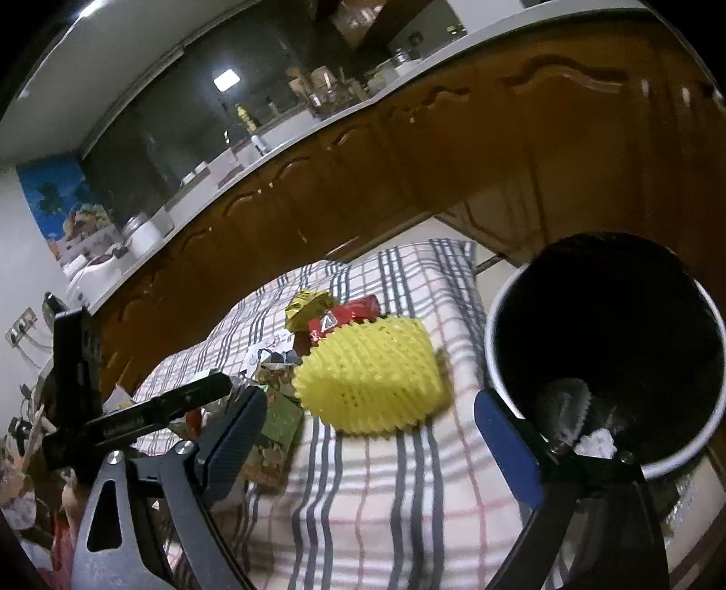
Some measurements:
true distance the point at [360, 452] to the point at [570, 396] ... 0.245m
est. distance the point at [476, 305] to the point at [367, 148] ... 1.313m
the point at [570, 396] depth value ... 0.251m
measured depth of the point at [476, 305] ... 0.278m
nearer item, the point at [360, 452] vs the point at [367, 148] ... the point at [360, 452]
measured depth of the point at [372, 77] ... 1.252m
